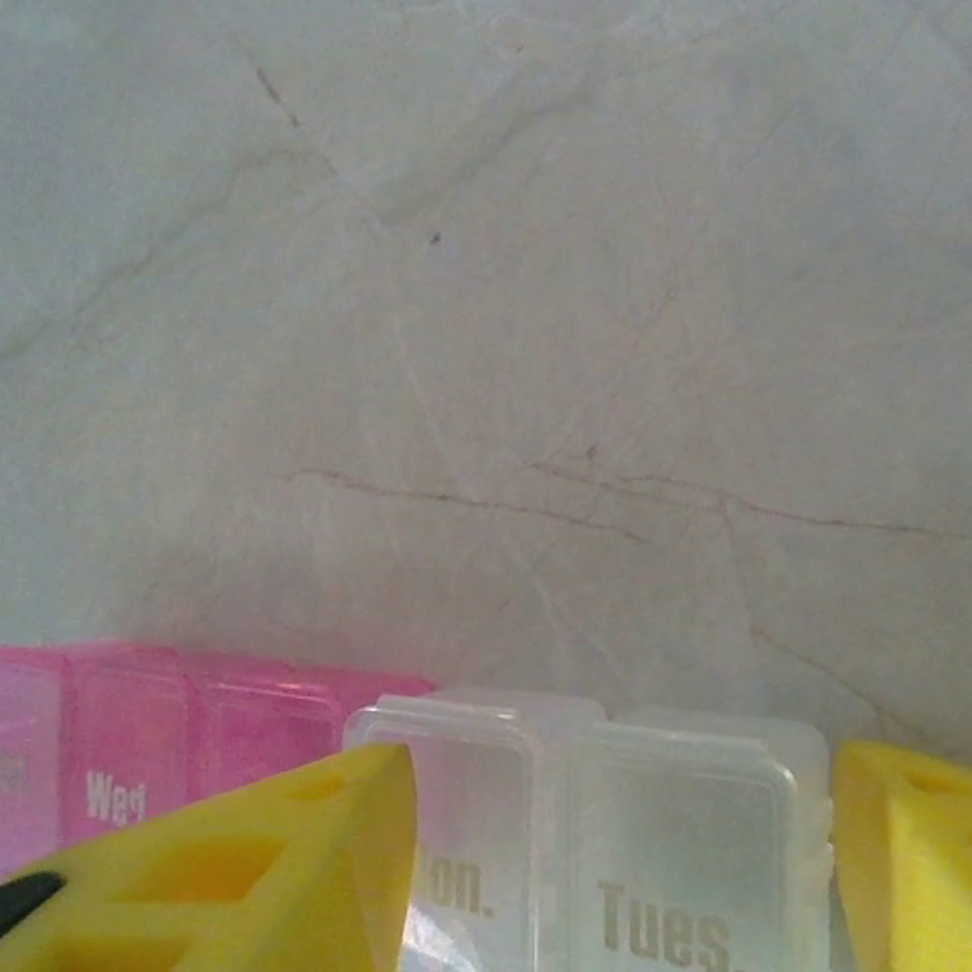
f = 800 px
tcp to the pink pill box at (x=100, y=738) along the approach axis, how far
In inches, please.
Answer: 0.9 inches
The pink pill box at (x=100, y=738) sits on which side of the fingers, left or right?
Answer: left
